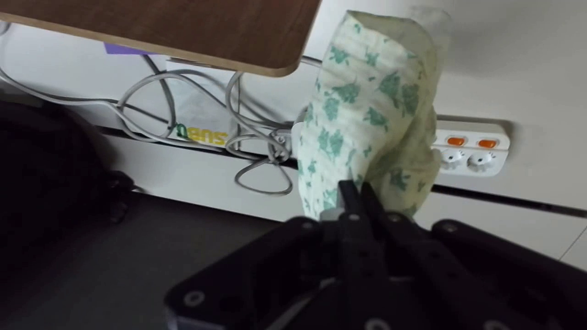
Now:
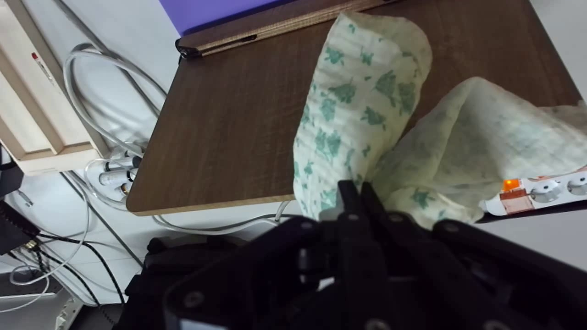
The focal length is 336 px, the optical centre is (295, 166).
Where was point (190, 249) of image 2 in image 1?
[20, 108]
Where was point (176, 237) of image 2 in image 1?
[12, 93]
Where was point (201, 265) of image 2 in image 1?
[24, 126]
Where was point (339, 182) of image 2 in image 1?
moved
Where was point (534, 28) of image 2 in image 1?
out of view
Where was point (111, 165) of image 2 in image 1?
out of view
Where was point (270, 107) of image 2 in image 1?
out of view
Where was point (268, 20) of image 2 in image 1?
out of view
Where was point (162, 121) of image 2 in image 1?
out of view
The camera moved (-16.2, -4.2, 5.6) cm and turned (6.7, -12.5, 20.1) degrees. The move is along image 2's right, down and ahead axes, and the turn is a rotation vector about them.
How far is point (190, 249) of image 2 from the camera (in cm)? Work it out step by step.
Same point in image 1: (20, 108)
Lens distortion: small
With the camera's turn undone = (20, 108) rotated by (-6.7, 12.5, -20.1) degrees = (128, 225)
Parallax in x = 128 - 190 = -62 px
Pixels from centre = 128 - 295 = -167 px
Depth = (focal length × move right - pixels from centre × move ahead) / parallax = (336 × (-16.2) - (-167) × 5.6) / (-62) = (-5443.2 - (-935.2)) / (-62) = -4508 / (-62) = 72.7 cm
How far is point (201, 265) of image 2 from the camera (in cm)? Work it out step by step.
Same point in image 1: (24, 126)
Lens distortion: small
With the camera's turn undone = (24, 126) rotated by (-6.7, 12.5, -20.1) degrees = (134, 239)
Parallax in x = 134 - 201 = -67 px
Pixels from centre = 134 - 295 = -161 px
Depth = (focal length × move right - pixels from centre × move ahead) / parallax = (336 × (-16.2) - (-161) × 5.6) / (-67) = (-5443.2 - (-901.6)) / (-67) = -4541.6 / (-67) = 67.8 cm
